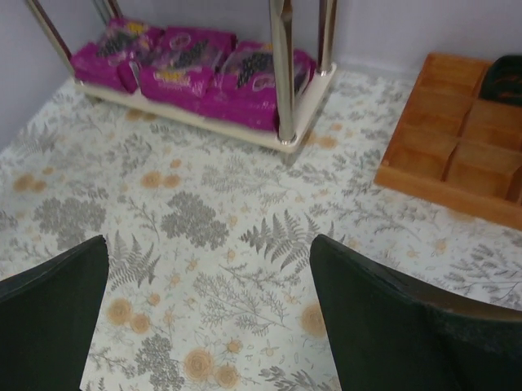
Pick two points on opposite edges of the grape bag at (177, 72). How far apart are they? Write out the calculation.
Actual size ≈ 15.8 cm
Edge pixels: (160, 101), (206, 28)
Apparent size = √((206 - 160)² + (101 - 28)²) = 86 px
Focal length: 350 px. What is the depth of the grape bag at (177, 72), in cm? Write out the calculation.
Depth = focal length · actual size / apparent size = 350 · 15.8 / 86 = 64.3 cm
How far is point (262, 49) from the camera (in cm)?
56.8
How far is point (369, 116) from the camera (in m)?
0.620
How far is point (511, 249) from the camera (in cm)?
46.4
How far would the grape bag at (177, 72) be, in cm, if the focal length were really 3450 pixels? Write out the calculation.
Depth = focal length · actual size / apparent size = 3450 · 15.8 / 86 = 633.8 cm
